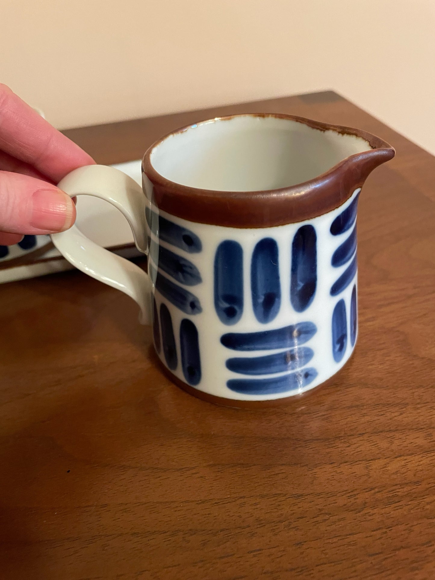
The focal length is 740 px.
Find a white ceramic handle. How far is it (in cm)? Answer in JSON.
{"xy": [98, 254], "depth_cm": 30.1}
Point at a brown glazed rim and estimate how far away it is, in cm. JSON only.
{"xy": [274, 198], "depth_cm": 24.2}
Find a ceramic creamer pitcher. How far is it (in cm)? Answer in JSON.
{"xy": [239, 251], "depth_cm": 25.2}
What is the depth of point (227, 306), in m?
0.262
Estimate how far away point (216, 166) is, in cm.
32.3
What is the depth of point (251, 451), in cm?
27.1
